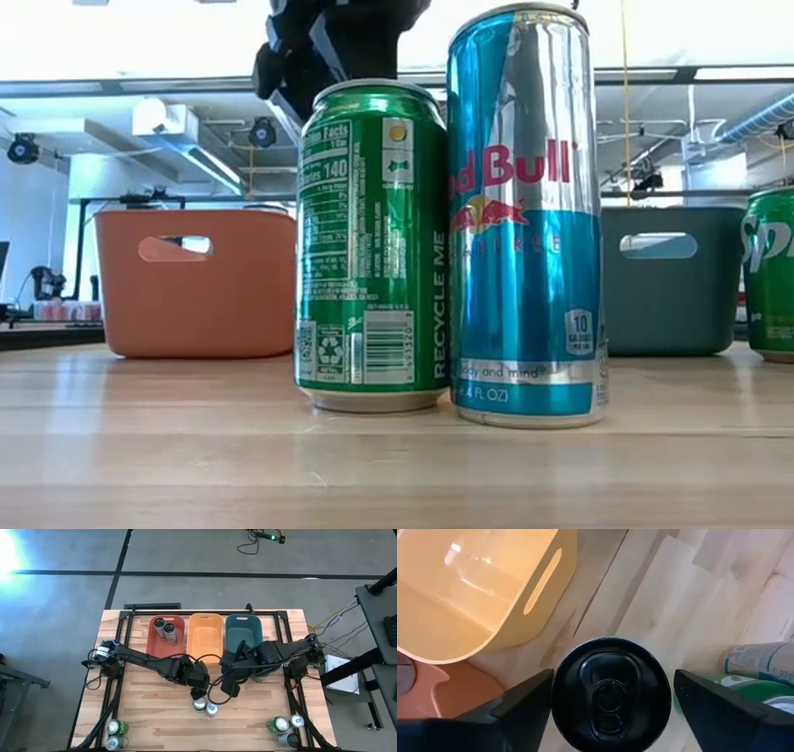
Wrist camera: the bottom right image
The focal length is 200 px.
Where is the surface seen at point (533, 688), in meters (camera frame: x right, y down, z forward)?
(-0.025, 0.018, 0.079)

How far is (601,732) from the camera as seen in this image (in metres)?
0.09

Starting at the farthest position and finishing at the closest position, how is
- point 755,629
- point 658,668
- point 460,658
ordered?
point 755,629 → point 460,658 → point 658,668

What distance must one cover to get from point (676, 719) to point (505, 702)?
221 mm

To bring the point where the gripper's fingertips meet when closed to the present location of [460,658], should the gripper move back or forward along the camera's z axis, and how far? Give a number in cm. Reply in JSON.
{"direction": "forward", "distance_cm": 2.1}

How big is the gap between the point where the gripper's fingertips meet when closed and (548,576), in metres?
0.11

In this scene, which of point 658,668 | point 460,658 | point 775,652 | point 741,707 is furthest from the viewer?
point 775,652

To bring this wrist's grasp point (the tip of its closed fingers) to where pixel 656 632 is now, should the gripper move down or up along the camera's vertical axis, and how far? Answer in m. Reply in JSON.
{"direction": "up", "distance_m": 0.031}

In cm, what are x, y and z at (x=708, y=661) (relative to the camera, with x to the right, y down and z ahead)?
(13.2, 2.2, 23.6)

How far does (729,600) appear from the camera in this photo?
0.779 feet

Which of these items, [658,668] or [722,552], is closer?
[658,668]

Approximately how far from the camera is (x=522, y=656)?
0.25 meters

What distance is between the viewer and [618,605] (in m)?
0.25

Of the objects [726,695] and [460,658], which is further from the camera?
[460,658]

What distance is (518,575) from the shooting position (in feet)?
0.83

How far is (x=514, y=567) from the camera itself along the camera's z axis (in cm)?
25.3

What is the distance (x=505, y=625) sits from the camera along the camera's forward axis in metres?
0.14

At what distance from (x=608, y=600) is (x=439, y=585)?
0.22m

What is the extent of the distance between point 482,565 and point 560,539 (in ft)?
0.54

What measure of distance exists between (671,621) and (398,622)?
0.26 meters

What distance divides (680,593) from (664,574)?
1.19 inches

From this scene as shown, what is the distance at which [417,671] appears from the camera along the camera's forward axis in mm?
256

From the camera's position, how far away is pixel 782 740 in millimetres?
52

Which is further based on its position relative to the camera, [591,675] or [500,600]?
[500,600]

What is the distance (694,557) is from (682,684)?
8.11 inches

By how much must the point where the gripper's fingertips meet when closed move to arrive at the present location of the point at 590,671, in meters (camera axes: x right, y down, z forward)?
(-0.013, -0.006, -0.018)

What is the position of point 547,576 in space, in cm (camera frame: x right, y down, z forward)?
(-4.5, -5.9, 18.0)
